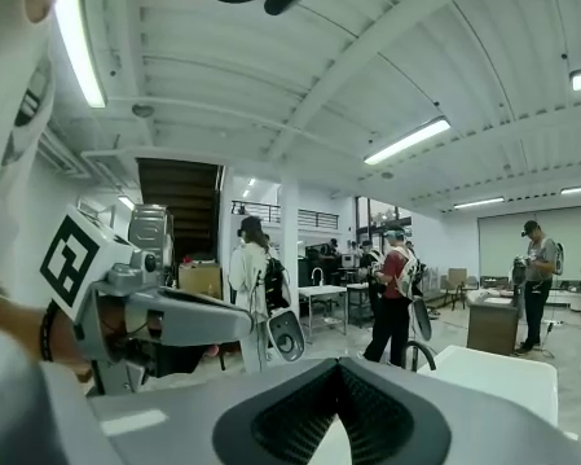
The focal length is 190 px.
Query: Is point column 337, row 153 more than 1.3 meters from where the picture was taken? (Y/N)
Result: Y
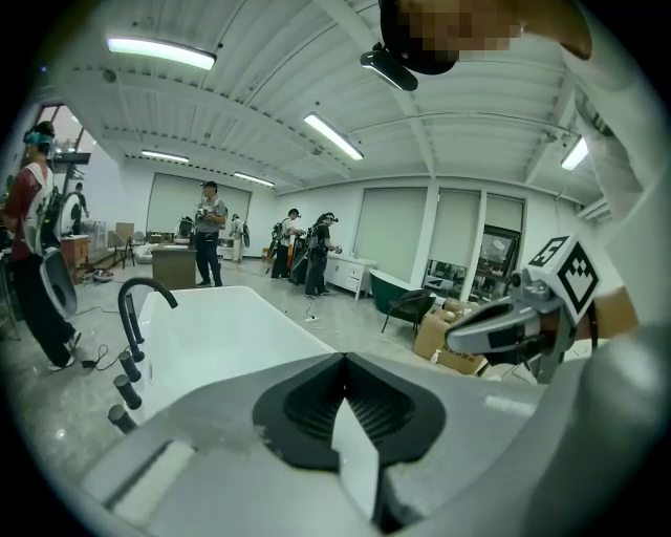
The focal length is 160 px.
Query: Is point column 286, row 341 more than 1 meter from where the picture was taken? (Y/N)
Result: N
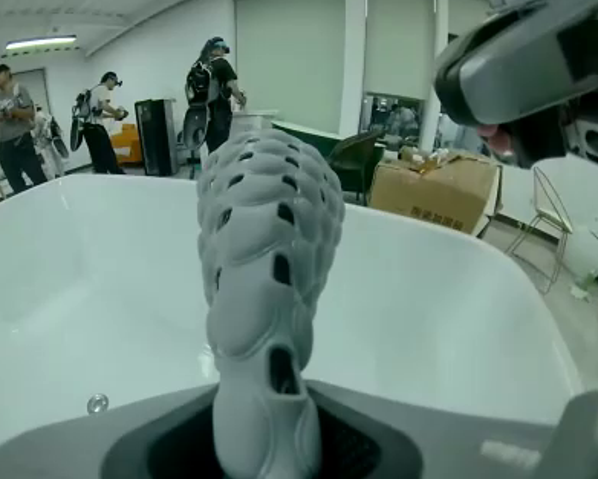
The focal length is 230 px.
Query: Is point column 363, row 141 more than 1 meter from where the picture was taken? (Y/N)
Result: Y
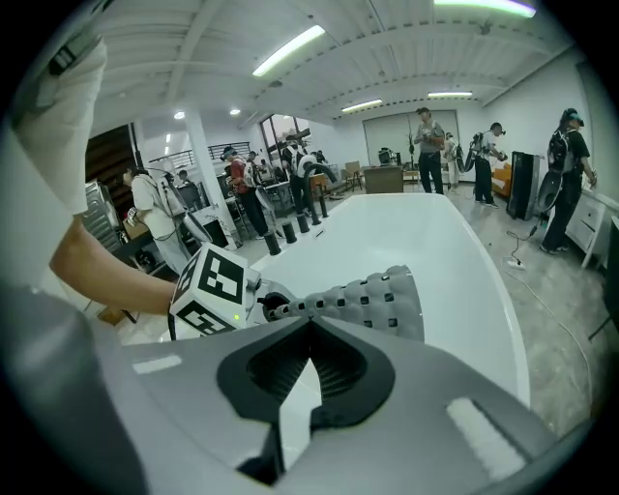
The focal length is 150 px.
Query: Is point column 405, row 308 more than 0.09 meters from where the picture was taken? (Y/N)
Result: Y
